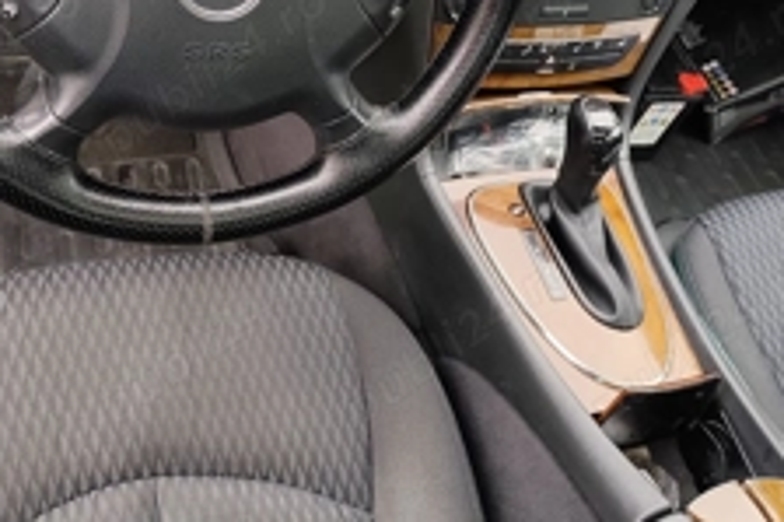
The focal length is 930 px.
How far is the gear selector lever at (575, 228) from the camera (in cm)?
81.4
